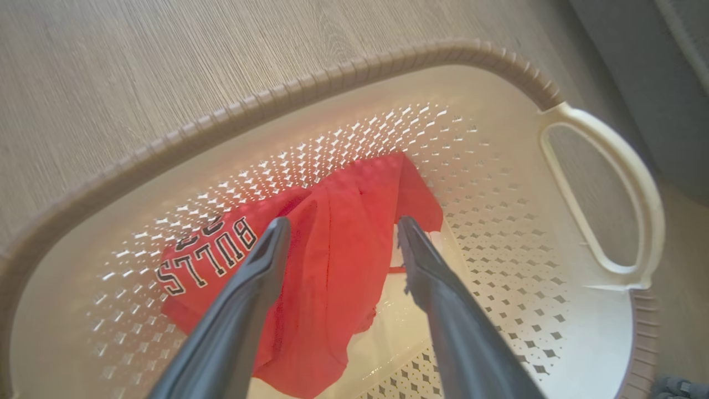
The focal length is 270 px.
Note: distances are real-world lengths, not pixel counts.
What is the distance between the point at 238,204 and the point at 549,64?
418mm

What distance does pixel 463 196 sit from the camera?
0.766 feet

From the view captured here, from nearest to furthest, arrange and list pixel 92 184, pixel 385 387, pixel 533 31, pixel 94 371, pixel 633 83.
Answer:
1. pixel 92 184
2. pixel 94 371
3. pixel 385 387
4. pixel 633 83
5. pixel 533 31

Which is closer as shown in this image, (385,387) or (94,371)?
(94,371)

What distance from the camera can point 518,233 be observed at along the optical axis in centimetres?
20.2

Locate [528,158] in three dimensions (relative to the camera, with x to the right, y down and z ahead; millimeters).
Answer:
(111, -20, 167)

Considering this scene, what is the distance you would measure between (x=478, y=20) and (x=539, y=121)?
0.26m

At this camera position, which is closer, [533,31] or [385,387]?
[385,387]

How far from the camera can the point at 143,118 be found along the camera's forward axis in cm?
24.7

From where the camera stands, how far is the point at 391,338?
0.838 ft

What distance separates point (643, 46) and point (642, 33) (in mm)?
14

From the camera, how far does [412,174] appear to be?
248mm

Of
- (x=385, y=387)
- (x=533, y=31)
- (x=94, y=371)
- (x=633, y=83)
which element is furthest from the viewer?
(x=533, y=31)

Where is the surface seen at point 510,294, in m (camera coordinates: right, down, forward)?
(0.133, 0.086, 0.222)

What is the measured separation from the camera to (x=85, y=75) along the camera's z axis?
0.789 feet

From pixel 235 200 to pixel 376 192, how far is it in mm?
99

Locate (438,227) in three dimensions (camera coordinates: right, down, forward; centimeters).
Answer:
(8.3, 3.5, 25.9)

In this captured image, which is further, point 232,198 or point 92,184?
point 232,198

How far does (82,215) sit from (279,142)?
8.2cm

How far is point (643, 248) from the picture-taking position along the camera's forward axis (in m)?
0.13

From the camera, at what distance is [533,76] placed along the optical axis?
13.4 cm

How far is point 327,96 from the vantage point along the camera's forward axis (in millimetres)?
121

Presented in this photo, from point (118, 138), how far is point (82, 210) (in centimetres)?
19.4
